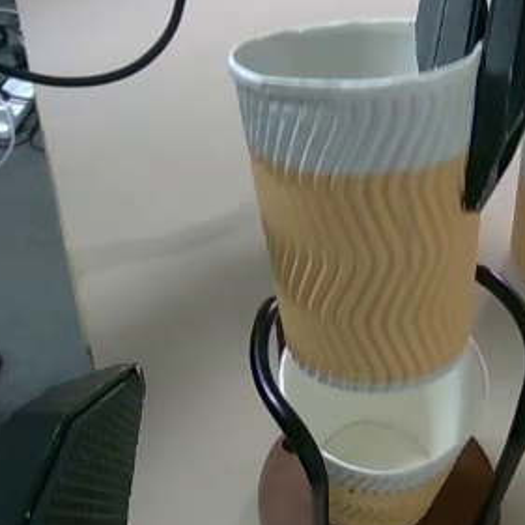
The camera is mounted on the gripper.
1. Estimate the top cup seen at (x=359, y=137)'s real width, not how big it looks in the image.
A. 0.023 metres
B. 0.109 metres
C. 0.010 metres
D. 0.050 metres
D
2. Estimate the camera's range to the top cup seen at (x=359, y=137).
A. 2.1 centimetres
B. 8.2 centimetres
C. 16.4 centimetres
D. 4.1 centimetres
C
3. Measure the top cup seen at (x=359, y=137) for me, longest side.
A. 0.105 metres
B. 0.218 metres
A
